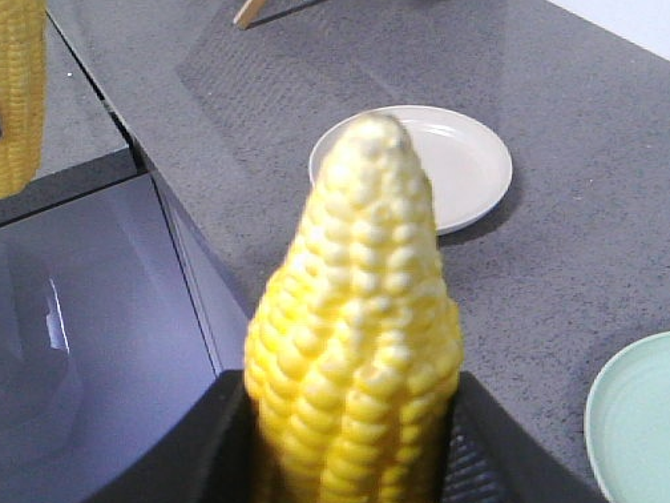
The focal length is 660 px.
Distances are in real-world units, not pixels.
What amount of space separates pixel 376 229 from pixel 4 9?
23.3 cm

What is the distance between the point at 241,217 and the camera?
657 mm

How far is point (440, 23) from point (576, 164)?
1.136ft

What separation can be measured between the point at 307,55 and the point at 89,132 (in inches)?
11.55

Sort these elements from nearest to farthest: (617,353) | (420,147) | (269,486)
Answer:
(269,486) < (617,353) < (420,147)

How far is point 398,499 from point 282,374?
3.0 cm

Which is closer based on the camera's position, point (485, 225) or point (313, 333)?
point (313, 333)

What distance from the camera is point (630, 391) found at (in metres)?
0.47

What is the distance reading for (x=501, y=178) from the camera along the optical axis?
2.102 ft

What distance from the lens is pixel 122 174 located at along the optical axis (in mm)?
779

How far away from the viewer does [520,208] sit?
63.5 centimetres

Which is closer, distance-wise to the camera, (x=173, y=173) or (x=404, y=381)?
(x=404, y=381)

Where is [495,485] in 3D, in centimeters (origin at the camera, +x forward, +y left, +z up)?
(8.3, -2.0, -3.0)

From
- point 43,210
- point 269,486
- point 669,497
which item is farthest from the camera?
point 43,210

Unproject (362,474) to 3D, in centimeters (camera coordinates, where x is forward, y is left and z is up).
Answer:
(10.4, -0.4, -3.5)

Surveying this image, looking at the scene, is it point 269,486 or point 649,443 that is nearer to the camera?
point 269,486

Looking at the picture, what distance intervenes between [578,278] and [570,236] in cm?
5.4

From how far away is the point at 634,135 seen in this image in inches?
27.72

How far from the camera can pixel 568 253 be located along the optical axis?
58.9 cm

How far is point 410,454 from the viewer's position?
0.10 metres

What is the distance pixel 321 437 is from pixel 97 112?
789mm

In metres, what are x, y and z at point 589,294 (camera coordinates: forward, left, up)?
(0.554, -0.216, -0.037)

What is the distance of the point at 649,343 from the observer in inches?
19.21
